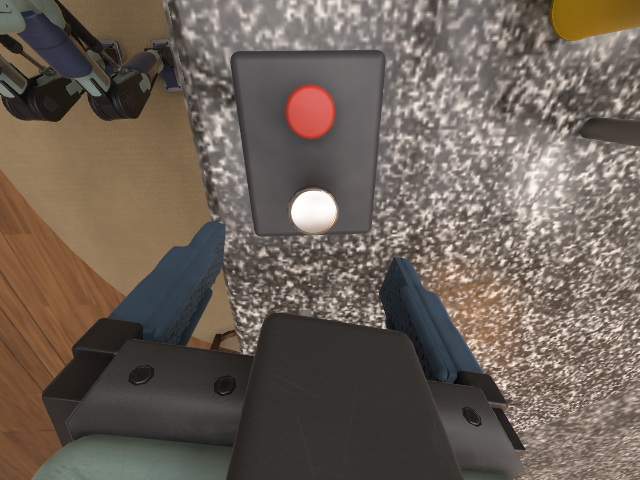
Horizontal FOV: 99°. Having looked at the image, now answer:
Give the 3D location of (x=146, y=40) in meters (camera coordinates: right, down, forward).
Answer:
(-0.608, -0.699, 0.952)

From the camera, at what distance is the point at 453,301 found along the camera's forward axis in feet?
1.23

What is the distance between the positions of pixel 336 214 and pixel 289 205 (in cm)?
4.0

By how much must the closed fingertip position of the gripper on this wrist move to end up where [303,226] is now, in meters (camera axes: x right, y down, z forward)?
(-0.007, -0.024, 0.076)

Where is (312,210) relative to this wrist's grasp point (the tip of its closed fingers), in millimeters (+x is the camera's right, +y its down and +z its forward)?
(1, -37, 69)

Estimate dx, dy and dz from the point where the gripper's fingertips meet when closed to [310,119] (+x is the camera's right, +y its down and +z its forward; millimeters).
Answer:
(-1, -109, 60)

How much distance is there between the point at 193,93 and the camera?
0.805ft

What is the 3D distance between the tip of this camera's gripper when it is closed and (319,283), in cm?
19.9

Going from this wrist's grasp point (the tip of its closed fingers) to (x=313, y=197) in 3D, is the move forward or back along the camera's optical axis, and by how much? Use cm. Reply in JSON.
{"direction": "forward", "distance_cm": 6.4}

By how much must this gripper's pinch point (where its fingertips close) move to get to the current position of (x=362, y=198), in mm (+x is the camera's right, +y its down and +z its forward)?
(50, -55, 120)

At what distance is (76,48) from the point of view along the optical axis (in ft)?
1.81

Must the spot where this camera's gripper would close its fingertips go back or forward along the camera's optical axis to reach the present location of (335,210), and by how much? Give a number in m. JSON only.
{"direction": "forward", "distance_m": 0.070}

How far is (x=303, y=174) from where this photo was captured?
10.38 inches

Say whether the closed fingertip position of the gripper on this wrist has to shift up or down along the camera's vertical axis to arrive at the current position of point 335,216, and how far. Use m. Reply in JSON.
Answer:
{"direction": "up", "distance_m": 0.032}

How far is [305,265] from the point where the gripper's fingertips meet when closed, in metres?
0.18

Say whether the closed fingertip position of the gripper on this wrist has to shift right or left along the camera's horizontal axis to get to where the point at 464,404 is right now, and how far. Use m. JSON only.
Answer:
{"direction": "right", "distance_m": 0.044}

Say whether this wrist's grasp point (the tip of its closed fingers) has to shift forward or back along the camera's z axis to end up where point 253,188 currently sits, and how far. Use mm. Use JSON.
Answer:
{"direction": "forward", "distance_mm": 111}

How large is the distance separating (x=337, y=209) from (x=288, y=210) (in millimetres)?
41

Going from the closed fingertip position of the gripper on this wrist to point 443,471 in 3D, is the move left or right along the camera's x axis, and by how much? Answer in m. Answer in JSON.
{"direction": "right", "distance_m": 0.023}

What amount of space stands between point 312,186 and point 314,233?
41 mm
